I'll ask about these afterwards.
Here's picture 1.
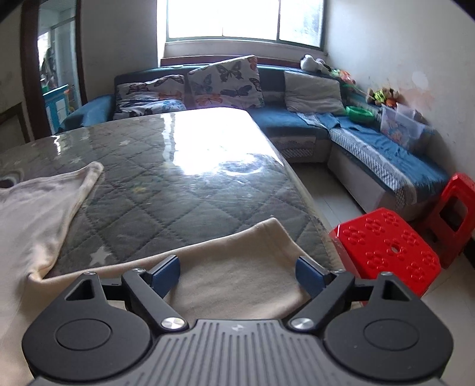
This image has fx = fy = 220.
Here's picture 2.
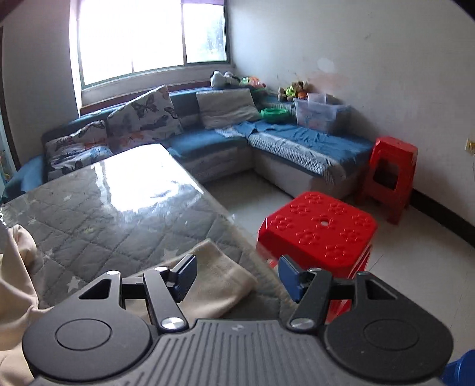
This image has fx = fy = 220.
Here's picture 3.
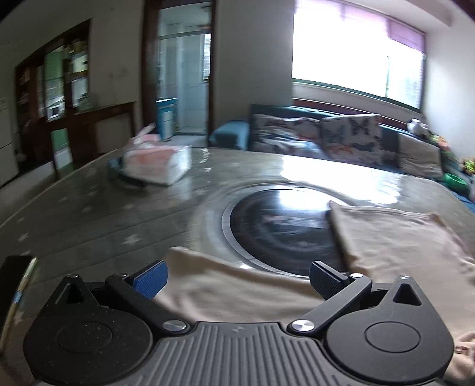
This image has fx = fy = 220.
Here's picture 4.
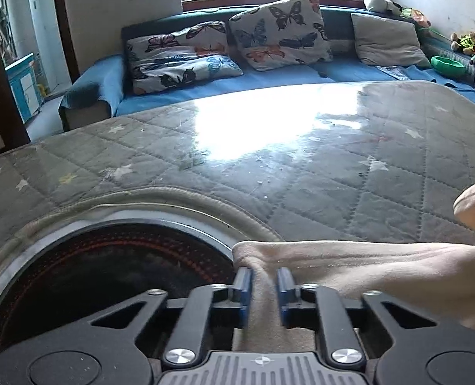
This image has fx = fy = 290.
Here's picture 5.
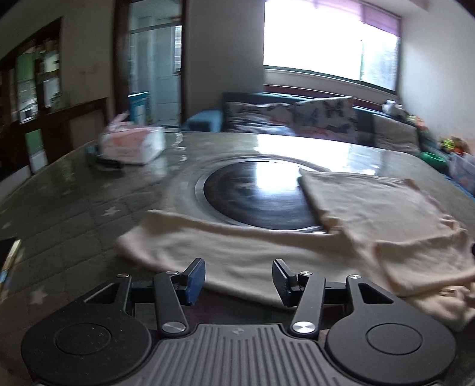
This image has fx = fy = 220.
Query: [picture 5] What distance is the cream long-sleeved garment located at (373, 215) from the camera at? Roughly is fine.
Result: 1 foot.
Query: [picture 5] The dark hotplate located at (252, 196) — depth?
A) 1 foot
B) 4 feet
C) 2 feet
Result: A)
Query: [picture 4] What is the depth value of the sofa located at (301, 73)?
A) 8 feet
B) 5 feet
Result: B)
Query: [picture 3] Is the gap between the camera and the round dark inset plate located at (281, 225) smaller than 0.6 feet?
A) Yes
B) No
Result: B)
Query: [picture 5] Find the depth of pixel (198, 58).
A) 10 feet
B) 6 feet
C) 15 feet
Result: B)
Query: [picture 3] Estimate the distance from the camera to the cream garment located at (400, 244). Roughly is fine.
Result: 1 foot.
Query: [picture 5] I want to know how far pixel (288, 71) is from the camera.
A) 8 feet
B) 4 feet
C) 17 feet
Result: A)
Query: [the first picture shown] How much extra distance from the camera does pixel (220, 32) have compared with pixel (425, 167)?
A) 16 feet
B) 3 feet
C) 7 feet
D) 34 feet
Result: B)
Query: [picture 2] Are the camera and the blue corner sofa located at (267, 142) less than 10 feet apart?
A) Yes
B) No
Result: A)
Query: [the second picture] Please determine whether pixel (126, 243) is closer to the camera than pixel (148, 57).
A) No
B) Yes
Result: B)
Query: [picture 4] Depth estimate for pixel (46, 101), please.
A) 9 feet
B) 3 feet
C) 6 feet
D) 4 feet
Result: A)
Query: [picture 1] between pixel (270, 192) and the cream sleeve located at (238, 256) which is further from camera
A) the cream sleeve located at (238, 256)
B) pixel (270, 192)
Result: B)
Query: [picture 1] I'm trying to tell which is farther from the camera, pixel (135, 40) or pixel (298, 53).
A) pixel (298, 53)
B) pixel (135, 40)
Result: A)
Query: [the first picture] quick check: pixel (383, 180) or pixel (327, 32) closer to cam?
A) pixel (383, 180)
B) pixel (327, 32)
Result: A)
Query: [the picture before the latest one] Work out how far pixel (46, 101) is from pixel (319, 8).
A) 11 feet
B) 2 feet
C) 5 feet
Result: A)
